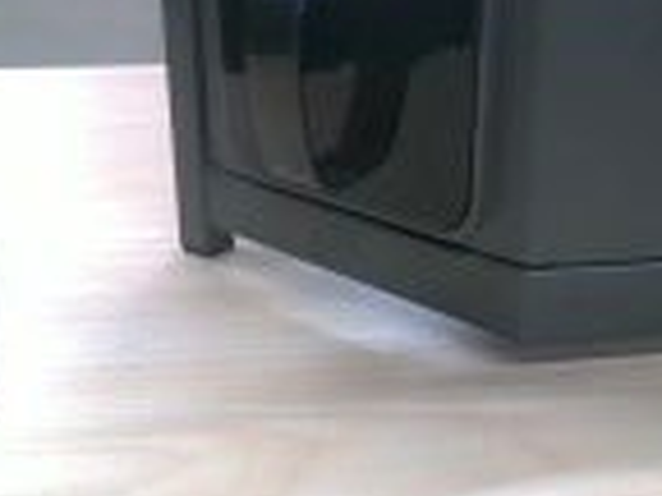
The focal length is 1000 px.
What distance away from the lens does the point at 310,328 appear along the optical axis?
0.316 meters

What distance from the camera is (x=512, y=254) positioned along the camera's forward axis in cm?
27.1

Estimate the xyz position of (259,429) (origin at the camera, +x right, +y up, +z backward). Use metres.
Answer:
(-0.018, -0.045, -0.262)

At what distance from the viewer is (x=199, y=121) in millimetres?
336

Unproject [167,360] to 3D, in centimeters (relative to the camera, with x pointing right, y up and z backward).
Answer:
(-4.7, -3.2, -29.5)

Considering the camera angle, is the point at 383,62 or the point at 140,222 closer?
the point at 383,62

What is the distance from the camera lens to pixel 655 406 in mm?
274

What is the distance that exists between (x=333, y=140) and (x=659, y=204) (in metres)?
0.091

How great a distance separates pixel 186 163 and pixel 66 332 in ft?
0.238

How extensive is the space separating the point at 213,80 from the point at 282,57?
69mm

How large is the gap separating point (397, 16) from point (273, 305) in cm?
10.9

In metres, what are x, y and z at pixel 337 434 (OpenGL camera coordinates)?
(0.002, -0.047, -0.261)

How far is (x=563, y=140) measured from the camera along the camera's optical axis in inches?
10.07

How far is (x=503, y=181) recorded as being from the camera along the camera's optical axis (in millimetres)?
266

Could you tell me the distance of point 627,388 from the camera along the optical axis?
0.283 metres

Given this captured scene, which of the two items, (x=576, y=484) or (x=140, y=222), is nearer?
(x=576, y=484)

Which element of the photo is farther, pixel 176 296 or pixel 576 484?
pixel 176 296

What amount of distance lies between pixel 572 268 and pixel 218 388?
10.2 centimetres

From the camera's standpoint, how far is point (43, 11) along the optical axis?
5.121 ft

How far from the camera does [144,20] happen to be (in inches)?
62.55

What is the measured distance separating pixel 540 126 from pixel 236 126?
0.114 meters
